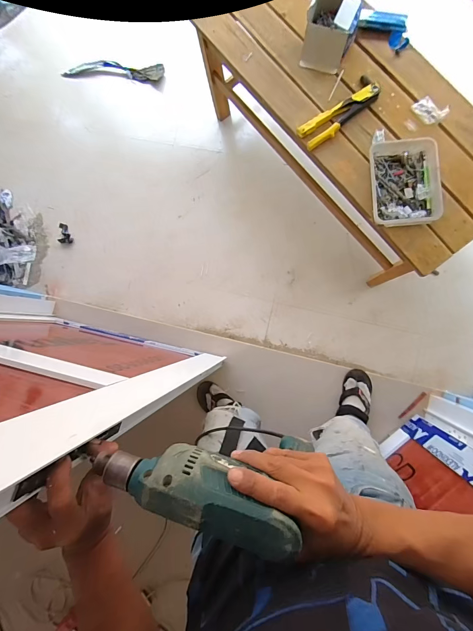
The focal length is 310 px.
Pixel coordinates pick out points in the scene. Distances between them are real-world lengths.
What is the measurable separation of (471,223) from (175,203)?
3.643 ft

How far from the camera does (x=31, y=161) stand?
1.511 meters

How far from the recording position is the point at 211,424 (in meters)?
0.736

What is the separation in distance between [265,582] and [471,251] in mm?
1443

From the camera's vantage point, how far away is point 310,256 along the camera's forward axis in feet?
4.294

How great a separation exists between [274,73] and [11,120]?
4.721ft

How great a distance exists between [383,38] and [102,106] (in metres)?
1.252

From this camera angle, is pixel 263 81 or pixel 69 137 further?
pixel 69 137

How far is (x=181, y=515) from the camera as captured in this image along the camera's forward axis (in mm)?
283

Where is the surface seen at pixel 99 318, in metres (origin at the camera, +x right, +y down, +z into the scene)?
(-0.617, 0.012, 1.390)

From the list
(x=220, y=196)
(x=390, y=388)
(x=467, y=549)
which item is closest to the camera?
(x=467, y=549)

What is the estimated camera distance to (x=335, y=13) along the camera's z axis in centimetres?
82.8

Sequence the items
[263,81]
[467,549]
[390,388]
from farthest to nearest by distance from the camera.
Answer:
[390,388]
[263,81]
[467,549]

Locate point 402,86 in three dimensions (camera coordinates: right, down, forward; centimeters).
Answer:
(47.1, -65.0, 87.3)

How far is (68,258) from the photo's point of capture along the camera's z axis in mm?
1457

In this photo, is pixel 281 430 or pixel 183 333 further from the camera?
pixel 183 333

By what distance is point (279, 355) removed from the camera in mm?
1295

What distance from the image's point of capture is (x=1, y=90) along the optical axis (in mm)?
1612

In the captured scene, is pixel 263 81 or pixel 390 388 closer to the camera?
pixel 263 81

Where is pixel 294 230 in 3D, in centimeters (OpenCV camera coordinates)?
(25.0, -36.7, 132.6)

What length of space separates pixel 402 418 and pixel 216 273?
0.941 metres

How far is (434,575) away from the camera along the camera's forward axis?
0.936 feet

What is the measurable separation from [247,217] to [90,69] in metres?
1.069
